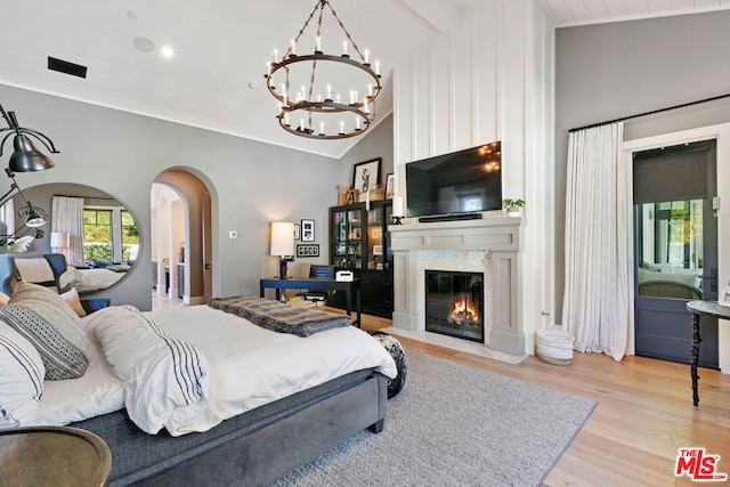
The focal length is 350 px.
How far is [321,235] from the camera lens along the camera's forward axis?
6477mm

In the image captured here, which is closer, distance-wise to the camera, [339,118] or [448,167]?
[448,167]

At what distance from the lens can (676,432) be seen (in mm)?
2176

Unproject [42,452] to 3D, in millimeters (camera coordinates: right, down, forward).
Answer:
(-790, 512, 851)

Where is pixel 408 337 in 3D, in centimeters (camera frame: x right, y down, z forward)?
(55, 117, 434)

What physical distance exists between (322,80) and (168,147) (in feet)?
7.44

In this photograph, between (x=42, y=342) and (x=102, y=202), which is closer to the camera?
(x=42, y=342)

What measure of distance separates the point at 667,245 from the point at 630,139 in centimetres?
113

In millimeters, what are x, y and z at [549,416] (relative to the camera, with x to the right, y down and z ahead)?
(1256, 1182, 2365)

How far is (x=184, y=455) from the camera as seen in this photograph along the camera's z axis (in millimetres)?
1414

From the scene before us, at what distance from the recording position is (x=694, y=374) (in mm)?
2500

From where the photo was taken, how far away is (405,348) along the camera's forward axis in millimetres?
3898

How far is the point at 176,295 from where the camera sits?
24.2 feet

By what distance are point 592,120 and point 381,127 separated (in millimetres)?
3176

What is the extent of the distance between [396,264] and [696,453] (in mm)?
3255

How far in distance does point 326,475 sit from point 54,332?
1.44 m

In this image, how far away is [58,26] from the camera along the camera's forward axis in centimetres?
331

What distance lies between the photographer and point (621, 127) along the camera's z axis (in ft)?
11.5

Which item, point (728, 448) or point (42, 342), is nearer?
point (42, 342)

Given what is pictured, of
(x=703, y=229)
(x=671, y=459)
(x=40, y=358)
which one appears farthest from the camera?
(x=703, y=229)

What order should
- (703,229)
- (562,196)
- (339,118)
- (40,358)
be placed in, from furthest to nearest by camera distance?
(339,118) > (562,196) > (703,229) > (40,358)

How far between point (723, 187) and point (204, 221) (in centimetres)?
694

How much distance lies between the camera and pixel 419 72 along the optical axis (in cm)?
454
